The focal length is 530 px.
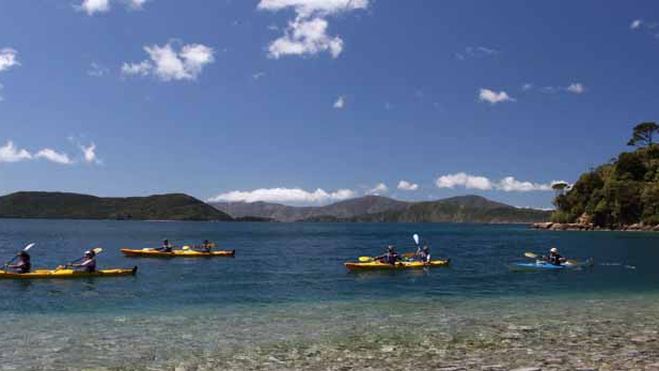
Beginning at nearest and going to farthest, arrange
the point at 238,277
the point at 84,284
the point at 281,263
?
the point at 84,284, the point at 238,277, the point at 281,263

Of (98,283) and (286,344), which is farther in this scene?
(98,283)

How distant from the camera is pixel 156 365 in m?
13.7

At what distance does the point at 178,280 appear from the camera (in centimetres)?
3631

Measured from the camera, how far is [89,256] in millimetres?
36568

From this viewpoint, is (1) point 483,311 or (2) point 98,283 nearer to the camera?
(1) point 483,311

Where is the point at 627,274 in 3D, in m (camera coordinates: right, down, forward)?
(23.13, 6.88, 41.78)

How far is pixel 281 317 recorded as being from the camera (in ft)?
70.6

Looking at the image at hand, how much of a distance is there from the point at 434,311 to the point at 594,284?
17.2m

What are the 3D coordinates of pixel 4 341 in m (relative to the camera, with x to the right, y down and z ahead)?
(-10.26, 4.93, 16.70)

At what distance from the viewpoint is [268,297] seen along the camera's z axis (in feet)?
91.7

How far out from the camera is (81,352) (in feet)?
49.8

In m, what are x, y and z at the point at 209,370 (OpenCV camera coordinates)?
(-2.95, 4.55, 13.12)

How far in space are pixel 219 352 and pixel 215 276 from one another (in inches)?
987

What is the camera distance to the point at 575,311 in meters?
22.8

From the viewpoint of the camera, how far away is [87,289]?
30577mm

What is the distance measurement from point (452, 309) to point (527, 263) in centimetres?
2463

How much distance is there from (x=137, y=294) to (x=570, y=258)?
2049 inches

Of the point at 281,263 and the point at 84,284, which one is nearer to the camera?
the point at 84,284

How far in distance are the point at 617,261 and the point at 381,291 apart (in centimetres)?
3631

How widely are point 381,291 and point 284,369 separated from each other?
17907 millimetres

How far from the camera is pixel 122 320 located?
20.7m

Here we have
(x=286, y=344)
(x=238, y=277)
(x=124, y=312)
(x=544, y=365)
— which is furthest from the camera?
(x=238, y=277)
